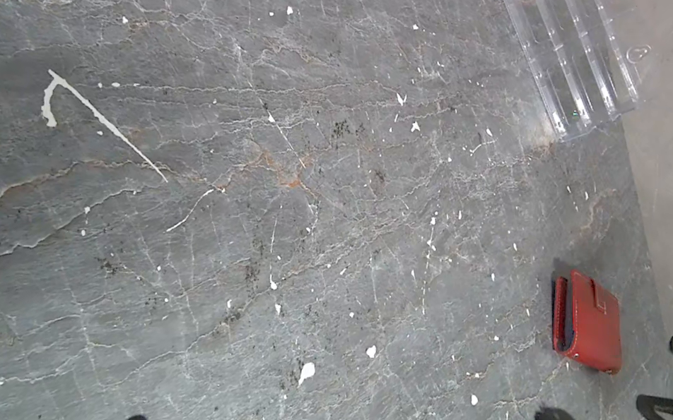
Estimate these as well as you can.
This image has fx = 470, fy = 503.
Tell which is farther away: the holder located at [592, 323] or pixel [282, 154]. the holder located at [592, 323]
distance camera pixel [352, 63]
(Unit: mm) 346 mm
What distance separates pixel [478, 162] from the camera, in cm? 43.4 cm
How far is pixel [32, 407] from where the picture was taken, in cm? 19.7 cm
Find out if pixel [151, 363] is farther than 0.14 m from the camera yes
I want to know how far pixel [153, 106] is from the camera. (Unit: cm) 24.5 cm
